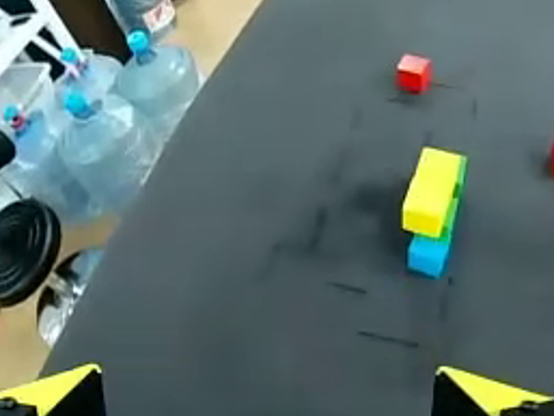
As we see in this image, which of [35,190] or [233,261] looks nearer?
[233,261]

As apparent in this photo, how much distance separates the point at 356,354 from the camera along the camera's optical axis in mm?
357

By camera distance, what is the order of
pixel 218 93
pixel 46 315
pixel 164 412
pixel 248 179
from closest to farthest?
1. pixel 164 412
2. pixel 248 179
3. pixel 218 93
4. pixel 46 315

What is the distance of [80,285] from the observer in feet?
4.075

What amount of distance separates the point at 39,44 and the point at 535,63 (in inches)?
65.89

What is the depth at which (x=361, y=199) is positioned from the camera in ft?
1.440

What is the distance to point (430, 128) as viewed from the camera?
0.467 meters

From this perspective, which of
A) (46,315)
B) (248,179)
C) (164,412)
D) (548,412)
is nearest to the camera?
(548,412)

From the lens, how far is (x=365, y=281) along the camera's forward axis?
39.2cm

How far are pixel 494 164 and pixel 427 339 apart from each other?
0.195 meters

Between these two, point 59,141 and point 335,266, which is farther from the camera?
point 59,141

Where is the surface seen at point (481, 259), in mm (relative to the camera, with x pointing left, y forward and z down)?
(-182, 374, 46)

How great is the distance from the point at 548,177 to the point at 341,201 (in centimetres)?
21.7

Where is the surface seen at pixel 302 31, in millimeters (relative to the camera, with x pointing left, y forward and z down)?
(-38, 611, -251)

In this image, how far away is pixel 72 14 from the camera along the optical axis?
1.571 metres

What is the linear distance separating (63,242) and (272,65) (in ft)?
3.926

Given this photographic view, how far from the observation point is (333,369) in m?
0.354

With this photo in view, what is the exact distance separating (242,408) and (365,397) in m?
0.102

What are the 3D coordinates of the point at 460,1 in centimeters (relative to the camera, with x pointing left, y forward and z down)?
(-27.2, 58.4, -30.5)

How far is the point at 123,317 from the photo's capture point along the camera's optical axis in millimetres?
423

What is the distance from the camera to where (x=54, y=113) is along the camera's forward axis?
1236 mm

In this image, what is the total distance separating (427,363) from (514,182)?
7.89 inches

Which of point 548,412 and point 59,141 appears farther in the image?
point 59,141
